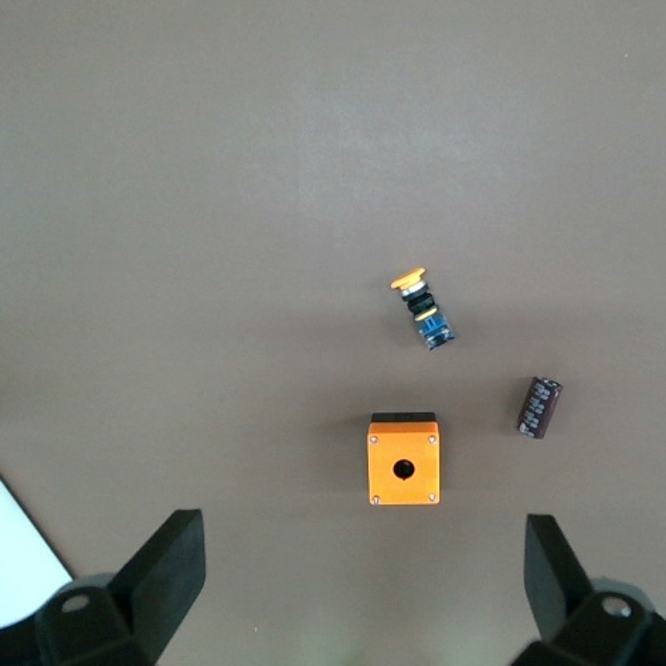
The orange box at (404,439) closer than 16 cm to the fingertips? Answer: Nope.
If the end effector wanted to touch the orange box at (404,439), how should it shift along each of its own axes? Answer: Right by 1.3 cm, down by 9.7 cm and forward by 38.0 cm.
